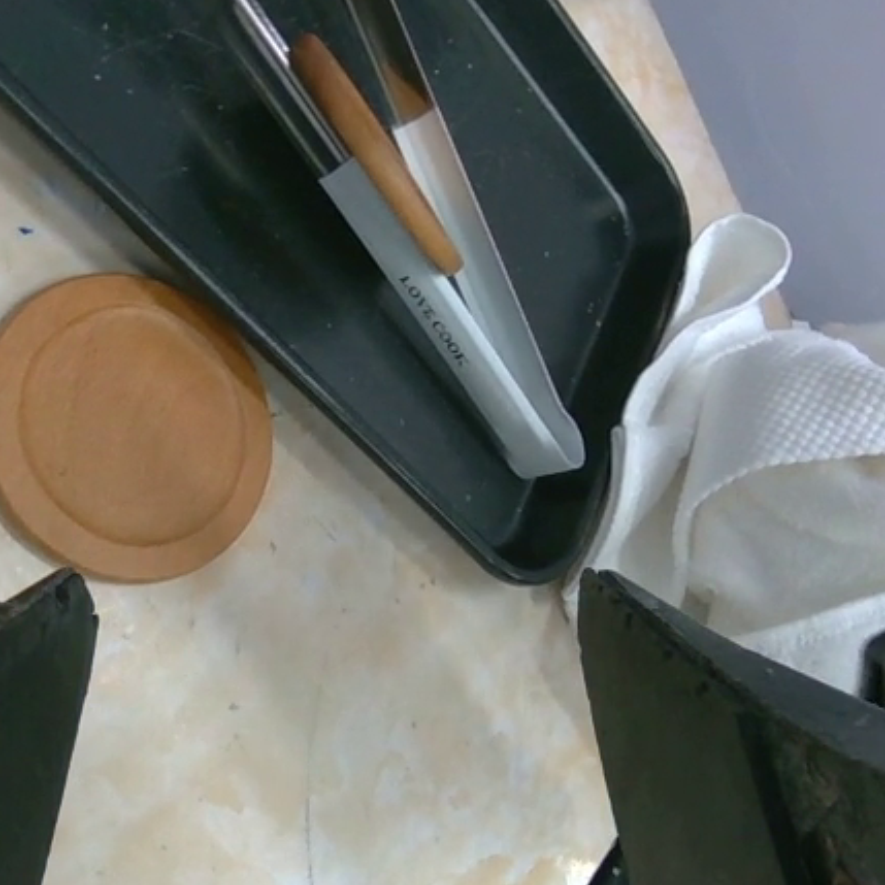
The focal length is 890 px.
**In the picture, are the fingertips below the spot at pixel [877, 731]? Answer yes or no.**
no

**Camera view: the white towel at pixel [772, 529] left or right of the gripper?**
right

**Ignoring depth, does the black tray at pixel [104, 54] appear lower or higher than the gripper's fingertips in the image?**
higher

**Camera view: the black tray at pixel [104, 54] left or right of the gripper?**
left

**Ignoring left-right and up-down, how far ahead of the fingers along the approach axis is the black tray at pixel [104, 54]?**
about 19.5 centimetres

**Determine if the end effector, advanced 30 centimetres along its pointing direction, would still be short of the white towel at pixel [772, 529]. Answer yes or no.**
no

